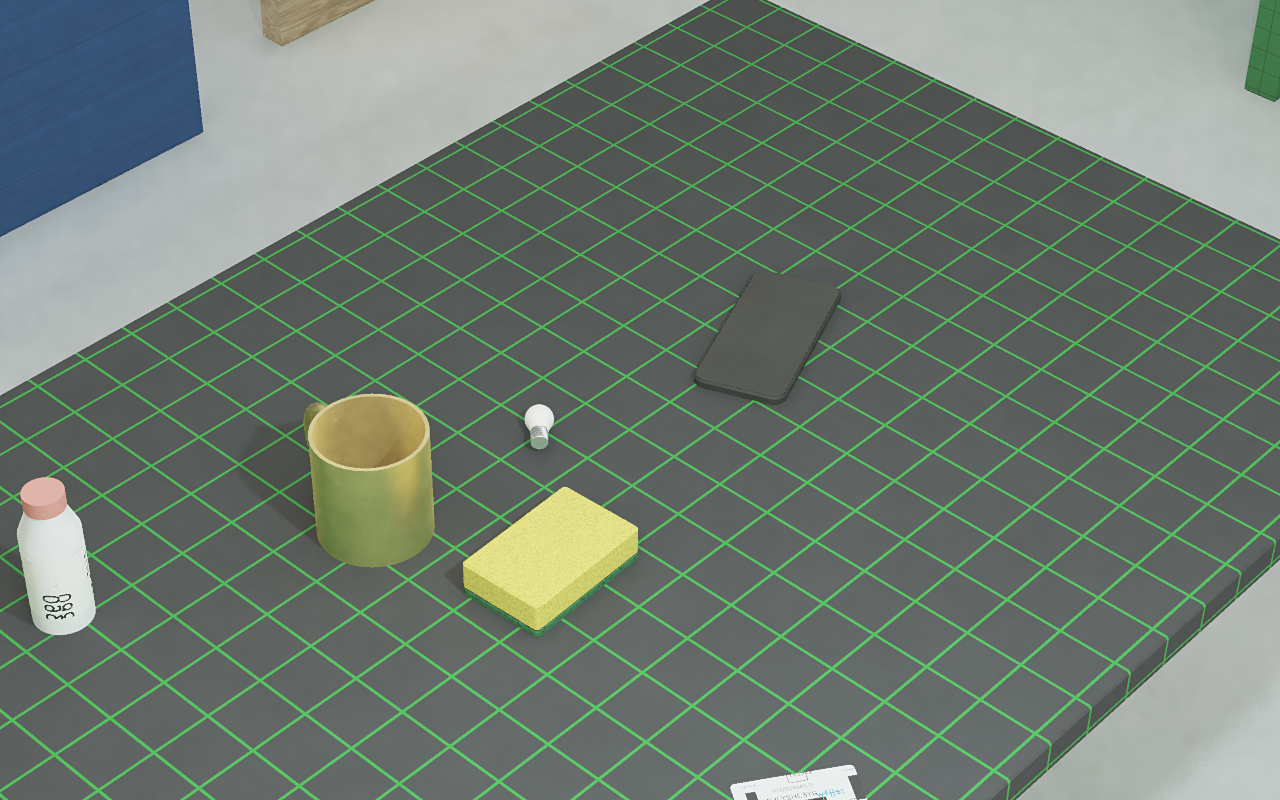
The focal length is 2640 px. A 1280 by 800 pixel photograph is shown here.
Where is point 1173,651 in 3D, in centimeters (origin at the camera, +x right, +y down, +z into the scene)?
(38.3, 18.1, 189.8)

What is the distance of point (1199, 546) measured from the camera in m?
1.953

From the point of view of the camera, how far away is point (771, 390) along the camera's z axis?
81.83 inches

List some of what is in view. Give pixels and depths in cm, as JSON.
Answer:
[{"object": "phone", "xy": [767, 337], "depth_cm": 213.2}, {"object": "bulb", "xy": [539, 425], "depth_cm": 202.7}]

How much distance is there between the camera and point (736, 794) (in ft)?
5.763

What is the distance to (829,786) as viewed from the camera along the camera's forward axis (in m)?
1.763

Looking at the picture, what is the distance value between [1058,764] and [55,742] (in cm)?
125.0

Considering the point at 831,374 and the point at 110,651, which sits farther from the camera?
the point at 831,374

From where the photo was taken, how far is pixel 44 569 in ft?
6.005

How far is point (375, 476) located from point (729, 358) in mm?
361

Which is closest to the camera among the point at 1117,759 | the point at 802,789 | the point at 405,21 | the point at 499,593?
the point at 802,789

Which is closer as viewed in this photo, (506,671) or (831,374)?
(506,671)

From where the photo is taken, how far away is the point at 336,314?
2164 mm

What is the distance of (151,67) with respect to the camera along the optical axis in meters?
3.485

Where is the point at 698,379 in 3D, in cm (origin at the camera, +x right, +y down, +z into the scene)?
(4.6, -1.6, 209.0)

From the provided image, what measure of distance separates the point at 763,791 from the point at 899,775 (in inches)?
3.67

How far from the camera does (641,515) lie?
197.4 centimetres

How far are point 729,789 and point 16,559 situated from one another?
56.1 centimetres
